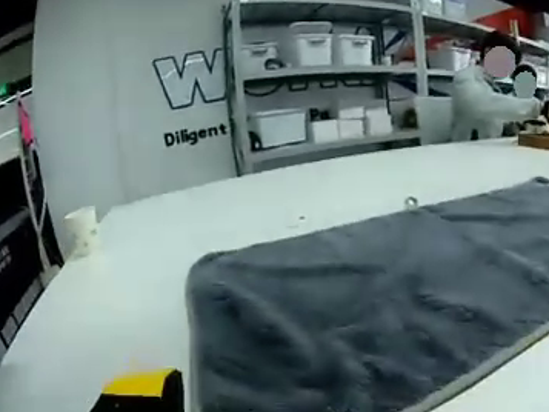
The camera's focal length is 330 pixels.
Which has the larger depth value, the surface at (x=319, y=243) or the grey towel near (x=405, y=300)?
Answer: The surface at (x=319, y=243)
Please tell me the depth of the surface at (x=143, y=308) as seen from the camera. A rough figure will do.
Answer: Roughly 14 inches
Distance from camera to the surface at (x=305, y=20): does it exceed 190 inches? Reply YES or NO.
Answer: NO
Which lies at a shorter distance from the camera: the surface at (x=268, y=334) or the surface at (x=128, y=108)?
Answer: The surface at (x=268, y=334)
